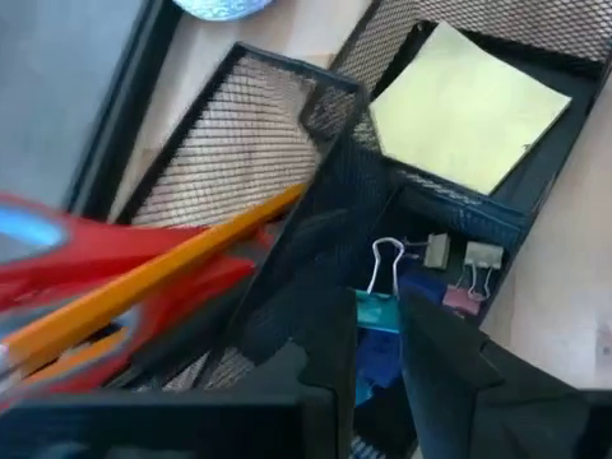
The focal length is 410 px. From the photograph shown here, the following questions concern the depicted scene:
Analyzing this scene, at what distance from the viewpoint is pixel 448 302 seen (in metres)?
0.18

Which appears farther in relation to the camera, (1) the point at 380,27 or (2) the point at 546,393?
(1) the point at 380,27

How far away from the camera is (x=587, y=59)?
0.19m

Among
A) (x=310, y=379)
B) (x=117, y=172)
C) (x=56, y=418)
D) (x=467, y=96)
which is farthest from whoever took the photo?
(x=117, y=172)

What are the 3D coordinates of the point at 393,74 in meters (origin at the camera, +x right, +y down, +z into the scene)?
(0.050, -0.088, 0.232)

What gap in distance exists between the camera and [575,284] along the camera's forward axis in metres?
0.17

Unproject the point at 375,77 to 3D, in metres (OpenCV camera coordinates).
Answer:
(0.040, -0.086, 0.231)

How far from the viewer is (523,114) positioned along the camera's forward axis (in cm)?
19.3

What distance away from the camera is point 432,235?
0.616 ft

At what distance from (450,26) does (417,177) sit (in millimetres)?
113

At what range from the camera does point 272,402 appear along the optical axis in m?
0.04

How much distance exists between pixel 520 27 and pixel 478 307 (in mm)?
154

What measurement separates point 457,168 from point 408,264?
0.05 meters

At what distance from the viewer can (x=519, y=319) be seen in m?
0.17

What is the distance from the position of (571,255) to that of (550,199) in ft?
0.09

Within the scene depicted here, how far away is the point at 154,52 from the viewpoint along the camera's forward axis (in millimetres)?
300

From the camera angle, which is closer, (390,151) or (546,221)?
(546,221)

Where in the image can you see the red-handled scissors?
(4, 260)

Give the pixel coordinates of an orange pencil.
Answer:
(163,270)

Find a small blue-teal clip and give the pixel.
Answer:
(376, 314)
